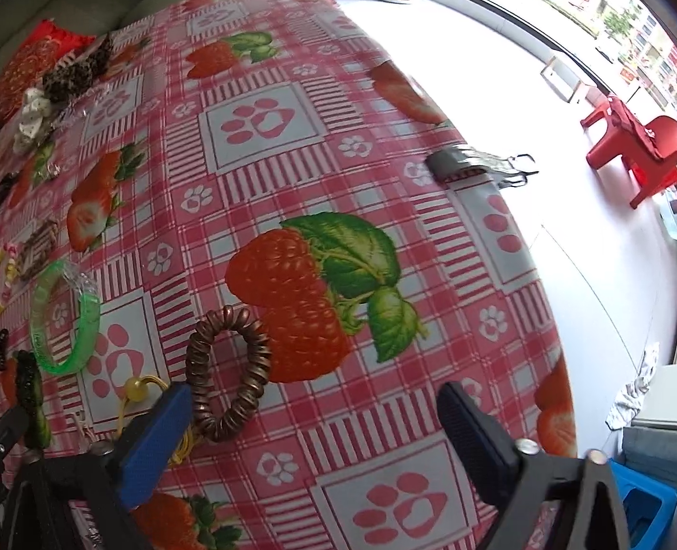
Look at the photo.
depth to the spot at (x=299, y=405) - 127 millimeters
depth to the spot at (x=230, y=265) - 144 millimeters
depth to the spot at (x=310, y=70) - 192 millimeters
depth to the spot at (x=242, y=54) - 202 millimeters
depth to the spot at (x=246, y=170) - 161 millimeters
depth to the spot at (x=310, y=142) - 168 millimeters
